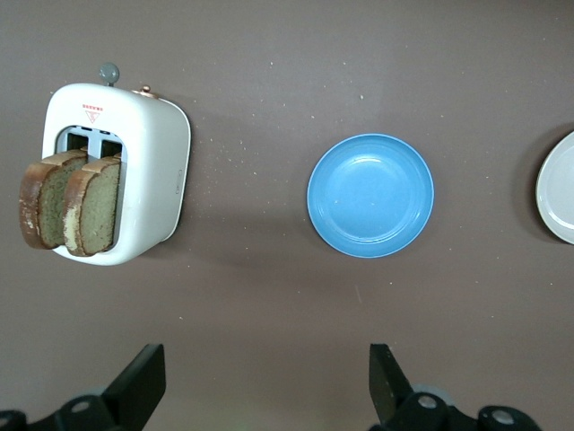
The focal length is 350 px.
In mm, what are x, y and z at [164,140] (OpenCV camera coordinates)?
(-165, -104, 455)

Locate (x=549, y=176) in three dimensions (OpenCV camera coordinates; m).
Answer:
(0.405, -0.067, 0.538)

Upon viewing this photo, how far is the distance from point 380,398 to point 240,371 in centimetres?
57.3

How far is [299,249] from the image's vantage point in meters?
0.595

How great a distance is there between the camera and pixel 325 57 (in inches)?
20.94

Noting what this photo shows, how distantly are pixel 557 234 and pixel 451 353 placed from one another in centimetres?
26.7

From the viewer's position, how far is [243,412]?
66.5 cm

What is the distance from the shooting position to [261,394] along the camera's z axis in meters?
0.655

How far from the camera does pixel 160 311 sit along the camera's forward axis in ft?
2.061

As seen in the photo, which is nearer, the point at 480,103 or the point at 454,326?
the point at 480,103

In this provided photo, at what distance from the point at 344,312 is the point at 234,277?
20.5 centimetres

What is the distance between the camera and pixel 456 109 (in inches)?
21.28

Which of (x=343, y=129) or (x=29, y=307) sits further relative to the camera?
(x=29, y=307)

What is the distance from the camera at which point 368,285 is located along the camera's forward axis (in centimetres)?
60.4

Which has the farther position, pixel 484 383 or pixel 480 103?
pixel 484 383

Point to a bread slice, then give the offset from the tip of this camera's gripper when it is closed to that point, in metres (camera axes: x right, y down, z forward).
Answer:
(94, 205), offset (-0.204, -0.078, 0.215)

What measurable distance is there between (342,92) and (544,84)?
31.0cm

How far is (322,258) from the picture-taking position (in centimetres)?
59.7
